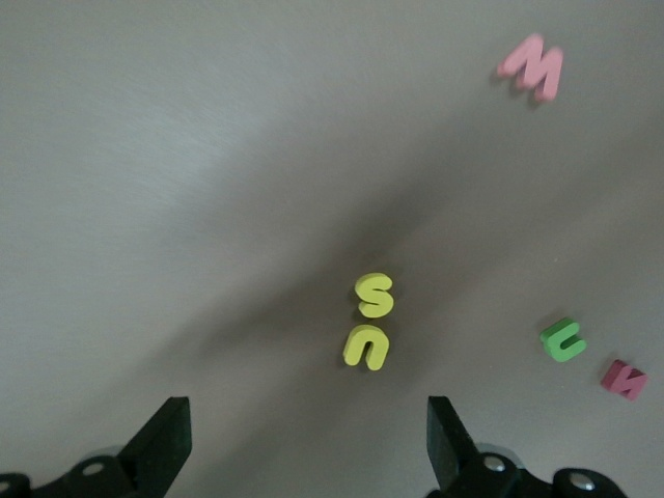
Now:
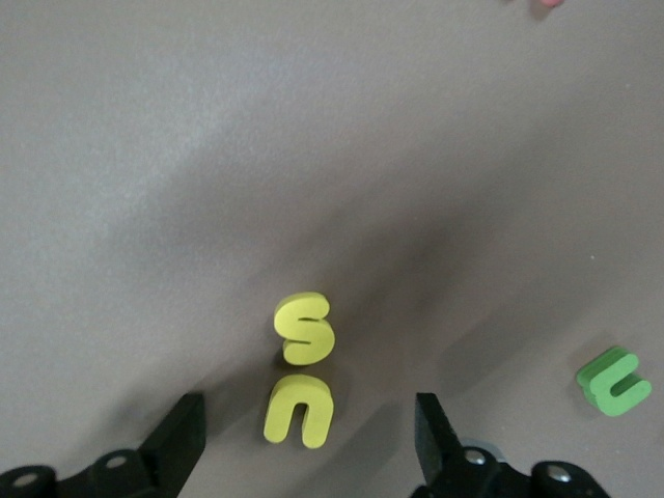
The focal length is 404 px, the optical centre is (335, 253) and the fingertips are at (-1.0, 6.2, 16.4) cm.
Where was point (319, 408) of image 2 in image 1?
[380, 345]
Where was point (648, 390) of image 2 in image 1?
[584, 346]
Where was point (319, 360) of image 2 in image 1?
[383, 315]
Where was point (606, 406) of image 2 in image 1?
[557, 355]
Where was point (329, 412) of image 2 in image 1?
[386, 348]
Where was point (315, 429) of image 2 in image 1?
[377, 358]
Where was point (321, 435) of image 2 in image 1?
[379, 362]
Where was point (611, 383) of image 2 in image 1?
[561, 340]
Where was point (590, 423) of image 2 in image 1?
[546, 367]
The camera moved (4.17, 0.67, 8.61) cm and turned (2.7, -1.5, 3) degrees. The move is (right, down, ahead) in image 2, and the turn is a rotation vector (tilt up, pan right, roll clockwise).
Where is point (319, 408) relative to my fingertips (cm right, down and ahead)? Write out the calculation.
Same point in image 1: (380, 345)
Lens distortion: small
Without the rotation = (380, 345) rotated by (-2.7, 1.5, -3) degrees = (397, 363)
Parallax in x = 397 - 319 = 78 px
Pixels from centre = 397 - 335 = 62 px
Depth = (focal length * move right - pixels from centre * move ahead) / parallax = (404 * 4.17 - 62 * 8.61) / 78 = (1684.68 - 533.82) / 78 = 1150.86 / 78 = 14.8 cm
Right of the camera = (x - centre x) * depth / focal length = (319 - 335) * 14.8 / 404 = -0.6 cm
Down from the camera = (y - centre y) * depth / focal length = (408 - 253) * 14.8 / 404 = 5.7 cm
From the fingertips = (right, down, depth) - fingertips = (-0.6, 5.7, 14.8) - (-1.0, 6.2, 16.4) = (0.4, -0.5, -1.6) cm
Between the fingers? yes
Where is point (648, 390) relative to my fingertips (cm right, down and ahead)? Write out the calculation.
Same point in image 1: (584, 346)
Lens distortion: small
Without the rotation = (584, 346) rotated by (-2.7, 1.5, -3) degrees = (607, 354)
Parallax in x = 607 - 648 = -41 px
Pixels from centre = 607 - 335 = 272 px
Depth = (focal length * move right - pixels from centre * move ahead) / parallax = (404 * 4.17 - 272 * 8.61) / (-41) = (1684.68 - 2341.92) / (-41) = -657.24 / (-41) = 16.0 cm
Right of the camera ~ 12.6 cm
Down from the camera ~ 5.5 cm
From the fingertips = (right, down, depth) - fingertips = (12.6, 5.5, 16.0) - (-1.0, 6.2, 16.4) = (13.6, -0.7, -0.4) cm
Between the fingers? no
